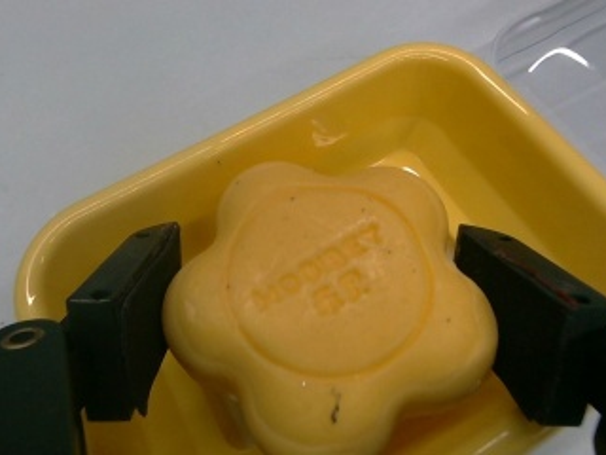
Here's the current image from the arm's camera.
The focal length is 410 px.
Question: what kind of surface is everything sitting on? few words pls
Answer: A plain, light grey or white surface.

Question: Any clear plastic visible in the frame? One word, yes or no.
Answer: Yes

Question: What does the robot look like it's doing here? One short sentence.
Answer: The gripper is picking up or placing a flower-shaped object in a yellow dish.

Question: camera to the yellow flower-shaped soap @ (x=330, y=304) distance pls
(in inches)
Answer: 3.0 inches

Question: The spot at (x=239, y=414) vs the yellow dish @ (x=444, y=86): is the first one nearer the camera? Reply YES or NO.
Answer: YES

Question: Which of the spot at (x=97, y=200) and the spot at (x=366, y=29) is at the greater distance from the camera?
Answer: the spot at (x=366, y=29)

